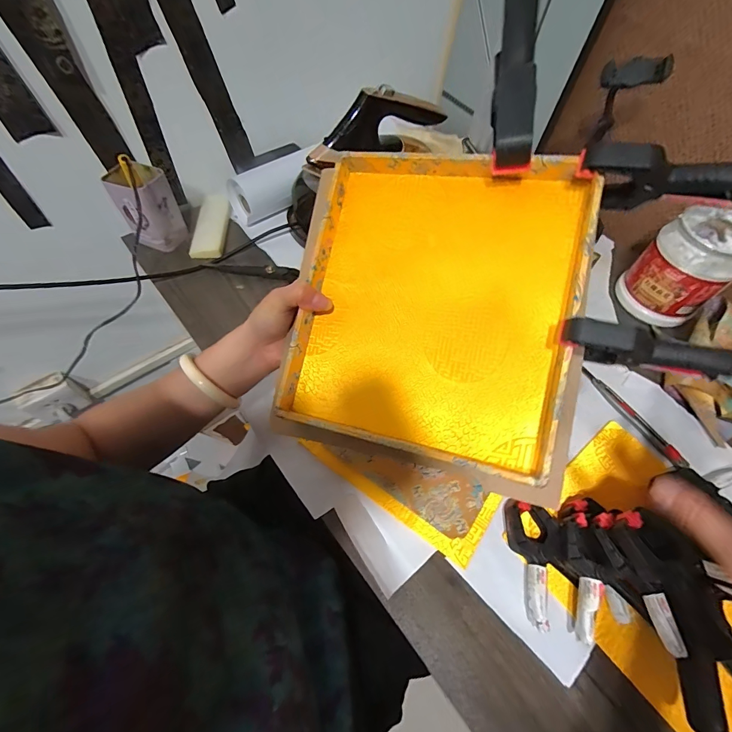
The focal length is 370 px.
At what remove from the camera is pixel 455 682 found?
343mm

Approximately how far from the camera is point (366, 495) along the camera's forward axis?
1.409ft

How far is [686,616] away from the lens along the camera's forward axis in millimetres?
329

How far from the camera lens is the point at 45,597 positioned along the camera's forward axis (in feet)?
0.565

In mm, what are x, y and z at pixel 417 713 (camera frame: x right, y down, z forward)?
(120, 804, 853)

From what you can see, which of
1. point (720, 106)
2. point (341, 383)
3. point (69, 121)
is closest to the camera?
point (341, 383)

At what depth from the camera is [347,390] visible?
1.122 ft

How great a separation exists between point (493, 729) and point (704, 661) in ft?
0.618

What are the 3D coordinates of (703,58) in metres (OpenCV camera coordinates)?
(0.482, -0.439, 0.527)

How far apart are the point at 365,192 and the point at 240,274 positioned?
0.979ft

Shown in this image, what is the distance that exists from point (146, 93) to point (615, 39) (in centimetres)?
72.3

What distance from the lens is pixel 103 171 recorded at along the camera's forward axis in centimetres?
52.6

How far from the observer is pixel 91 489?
0.238 metres

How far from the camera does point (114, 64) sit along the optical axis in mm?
461

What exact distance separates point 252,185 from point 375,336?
42.8 centimetres

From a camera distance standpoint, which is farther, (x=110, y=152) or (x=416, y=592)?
(x=110, y=152)

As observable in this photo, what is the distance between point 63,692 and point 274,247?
1.982 ft

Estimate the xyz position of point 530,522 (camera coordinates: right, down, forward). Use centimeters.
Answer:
(18.6, 17.7, 41.8)

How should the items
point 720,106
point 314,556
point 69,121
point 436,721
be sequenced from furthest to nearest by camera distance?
point 436,721 → point 720,106 → point 69,121 → point 314,556

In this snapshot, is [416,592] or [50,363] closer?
[416,592]

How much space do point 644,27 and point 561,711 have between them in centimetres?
89.1

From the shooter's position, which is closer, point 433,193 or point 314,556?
point 433,193

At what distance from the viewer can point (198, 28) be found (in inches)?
19.52
